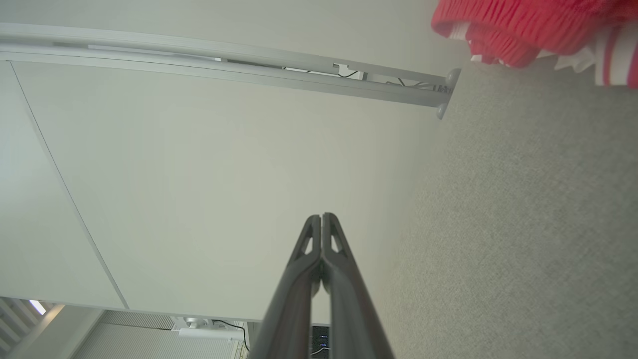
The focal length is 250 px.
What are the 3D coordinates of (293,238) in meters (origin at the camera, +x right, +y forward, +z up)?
(-0.084, 0.819, -0.124)

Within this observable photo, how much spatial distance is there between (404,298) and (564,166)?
27.5 cm

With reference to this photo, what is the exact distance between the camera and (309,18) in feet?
1.631

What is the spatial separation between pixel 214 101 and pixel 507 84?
22.95 inches

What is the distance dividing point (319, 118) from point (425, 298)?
46.7cm

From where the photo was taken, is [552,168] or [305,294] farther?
[552,168]

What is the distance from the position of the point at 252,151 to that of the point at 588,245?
2.105ft

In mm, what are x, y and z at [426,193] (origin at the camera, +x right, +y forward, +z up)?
(147, 334, 11)

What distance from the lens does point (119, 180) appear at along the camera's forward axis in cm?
70.4

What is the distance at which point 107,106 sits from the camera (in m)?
0.590

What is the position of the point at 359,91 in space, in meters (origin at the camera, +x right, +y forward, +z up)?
(0.096, 0.575, 0.257)

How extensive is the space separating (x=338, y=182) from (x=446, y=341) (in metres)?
0.506

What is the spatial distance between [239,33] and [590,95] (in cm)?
58.1

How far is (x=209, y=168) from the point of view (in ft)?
2.245

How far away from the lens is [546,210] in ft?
0.507

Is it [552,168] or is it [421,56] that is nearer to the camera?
[552,168]

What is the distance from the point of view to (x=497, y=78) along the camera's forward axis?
21.3 cm

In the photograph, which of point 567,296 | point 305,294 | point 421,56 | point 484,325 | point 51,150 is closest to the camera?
point 305,294

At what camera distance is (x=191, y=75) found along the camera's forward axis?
1.801ft

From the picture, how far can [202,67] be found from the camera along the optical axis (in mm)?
541

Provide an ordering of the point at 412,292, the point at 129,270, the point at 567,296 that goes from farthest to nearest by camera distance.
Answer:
the point at 129,270, the point at 412,292, the point at 567,296

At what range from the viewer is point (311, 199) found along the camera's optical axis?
0.739 meters

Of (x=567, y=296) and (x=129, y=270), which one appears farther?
(x=129, y=270)
